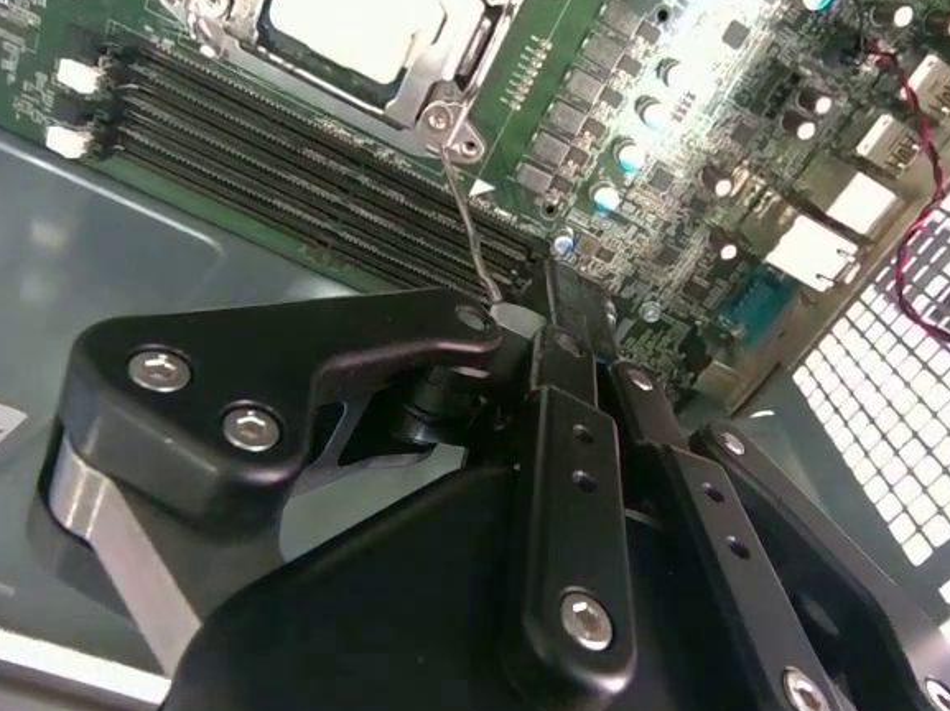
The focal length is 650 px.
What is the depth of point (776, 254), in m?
0.19
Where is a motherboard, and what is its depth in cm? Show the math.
Pixel: (661, 116)
Endpoints: (99, 171), (904, 171)
Size in pixels = 904 - 99 = 805 px
Physical size ~ 25.2 cm
Distance from the camera = focal length * physical size / size in pixels = 650 * 25.2 / 805 = 20.3 cm
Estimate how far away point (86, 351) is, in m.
0.07
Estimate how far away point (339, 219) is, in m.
0.22
